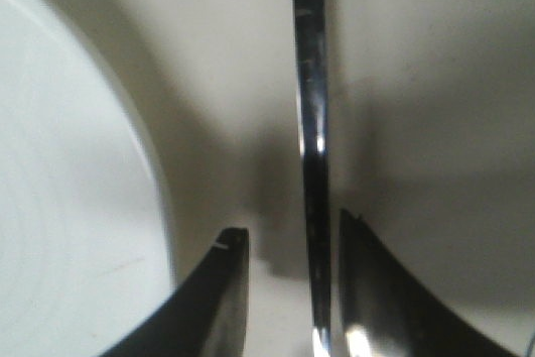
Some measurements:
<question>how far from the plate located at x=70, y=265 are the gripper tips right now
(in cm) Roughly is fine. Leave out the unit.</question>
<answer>7</answer>
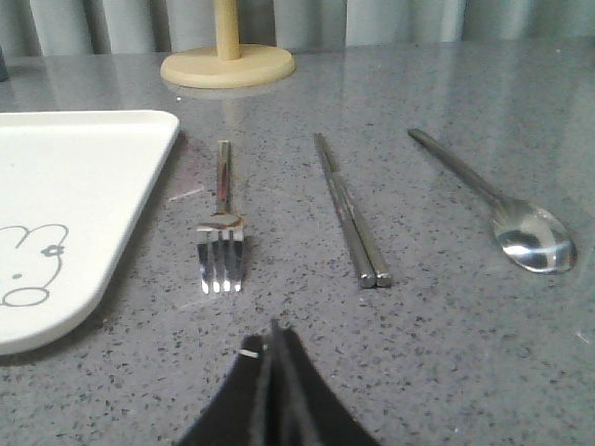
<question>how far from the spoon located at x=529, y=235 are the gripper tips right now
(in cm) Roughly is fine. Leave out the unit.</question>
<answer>19</answer>
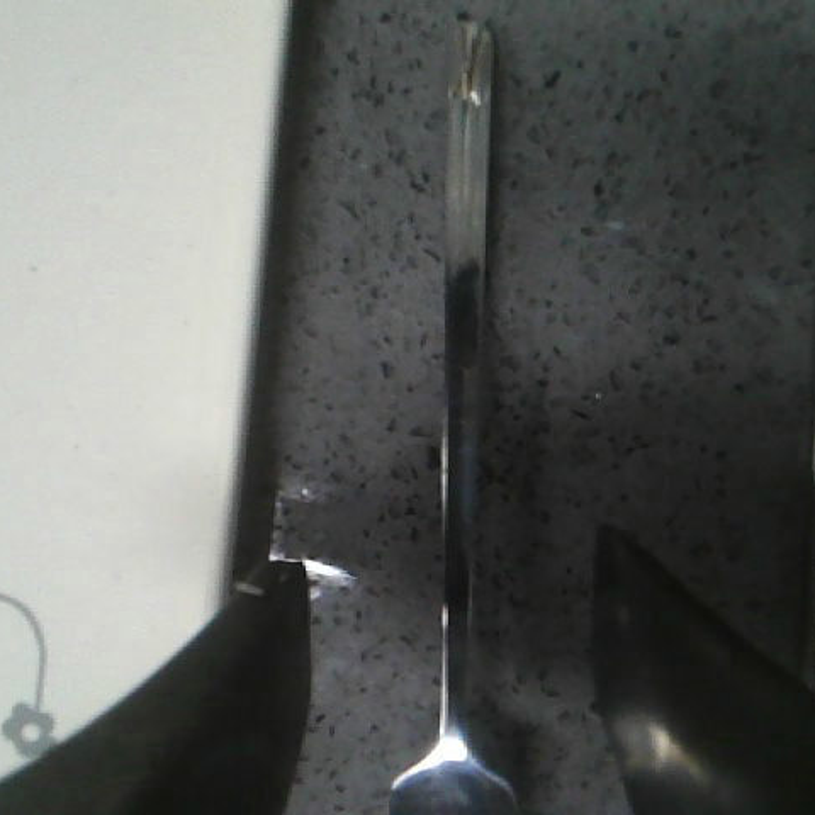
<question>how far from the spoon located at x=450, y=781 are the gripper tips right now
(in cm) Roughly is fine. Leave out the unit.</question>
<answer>7</answer>
